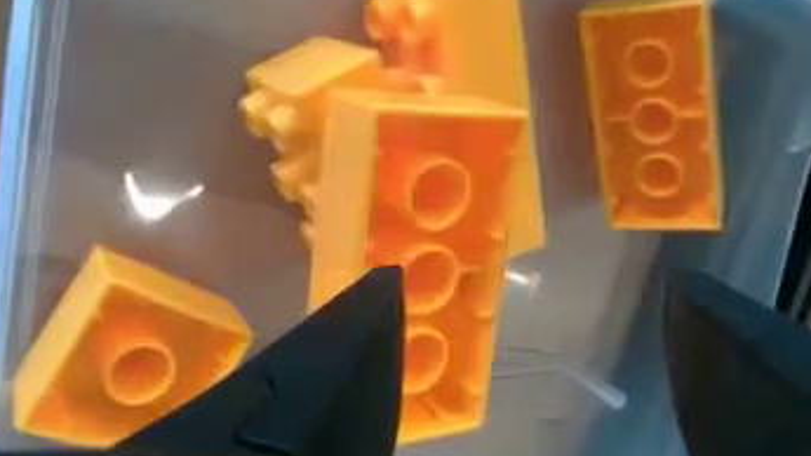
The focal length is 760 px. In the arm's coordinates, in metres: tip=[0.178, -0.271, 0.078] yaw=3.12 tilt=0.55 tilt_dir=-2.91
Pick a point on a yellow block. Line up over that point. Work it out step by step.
Yellow block: at (419, 149)
Spot straight below the gripper: (443, 239)
Error right in the picture ≈ -0.004 m
Error up in the picture ≈ 0.017 m
Picture right, in the arm's axes = (cos(yaw), sin(yaw)) = (cos(3.12), sin(3.12)) = (-1.000, 0.022)
Picture up, in the arm's axes = (-sin(yaw), cos(yaw)) = (-0.022, -1.000)
Move = error right × picture right + error up × picture up = -0.004 × (-1.000, 0.022) + 0.017 × (-0.022, -1.000) = (0.004, -0.017) m
Target = tip + move = (0.178, -0.271) + (0.004, -0.017) = (0.182, -0.288) m
Distance to move = √(0.004² + (-0.017)²) = 0.017 m
Already lined up (within 0.02 m)? 0.017 < 0.02, so yes
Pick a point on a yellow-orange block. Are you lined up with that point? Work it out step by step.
Yellow-orange block: at (645, 31)
Spot straight below the gripper: (443, 239)
Error right in the picture ≈ 0.083 m
Error up in the picture ≈ 0.033 m
Picture right, in the arm's axes = (cos(yaw), sin(yaw)) = (cos(3.12), sin(3.12)) = (-1.000, 0.022)
Picture up, in the arm's axes = (-sin(yaw), cos(yaw)) = (-0.022, -1.000)
Move = error right × picture right + error up × picture up = 0.083 × (-1.000, 0.022) + 0.033 × (-0.022, -1.000) = (-0.084, -0.031) m
Target = tip + move = (0.178, -0.271) + (-0.084, -0.031) = (0.094, -0.302) m
Distance to move = √((-0.084)² + (-0.031)²) = 0.090 m
Lined up (within 0.02 m)? 0.090 ≥ 0.02, so no
